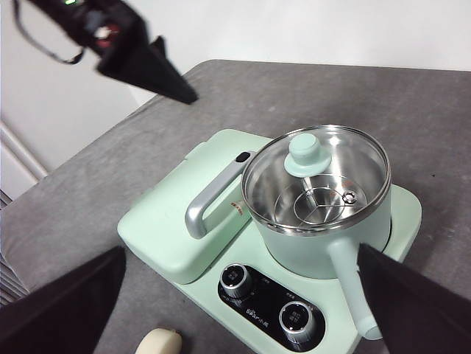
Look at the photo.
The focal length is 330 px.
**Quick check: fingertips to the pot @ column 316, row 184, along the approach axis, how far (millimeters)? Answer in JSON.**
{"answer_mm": 243}

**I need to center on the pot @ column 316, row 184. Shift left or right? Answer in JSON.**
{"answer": "right"}

